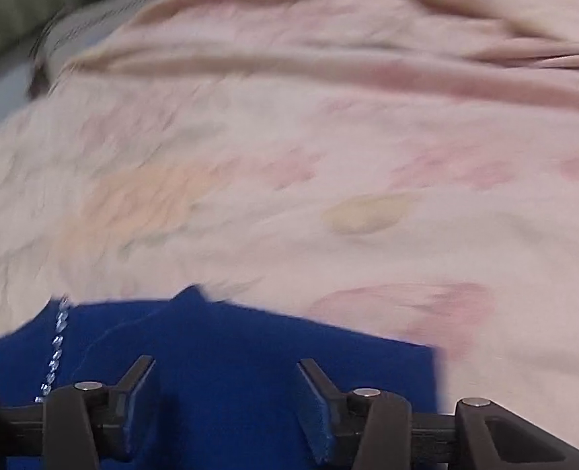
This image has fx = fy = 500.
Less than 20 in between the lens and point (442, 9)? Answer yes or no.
Yes

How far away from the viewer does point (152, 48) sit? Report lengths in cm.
44.1 cm

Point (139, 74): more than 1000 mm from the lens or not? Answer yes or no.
No

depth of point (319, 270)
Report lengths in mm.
205 mm

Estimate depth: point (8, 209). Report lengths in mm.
351 mm

